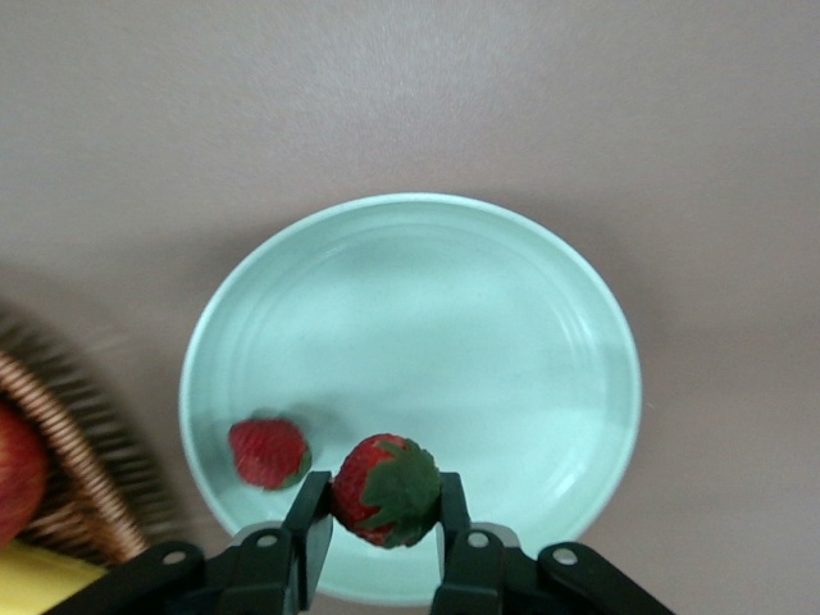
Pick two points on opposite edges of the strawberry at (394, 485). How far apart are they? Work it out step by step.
Real span ≈ 3.1 cm
Edges: (359, 538), (420, 447)
Span in pixels = √((420 − 359)² + (538 − 447)²) = 110 px
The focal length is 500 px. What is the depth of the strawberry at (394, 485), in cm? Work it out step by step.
Depth = focal length × real span ÷ span in pixels = 500 × 3.1 ÷ 110 = 14.1 cm
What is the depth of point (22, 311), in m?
0.216
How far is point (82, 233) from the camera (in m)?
0.208
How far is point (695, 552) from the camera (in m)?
0.278
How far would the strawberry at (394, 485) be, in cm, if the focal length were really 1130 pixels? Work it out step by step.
Depth = focal length × real span ÷ span in pixels = 1130 × 3.1 ÷ 110 = 31.8 cm
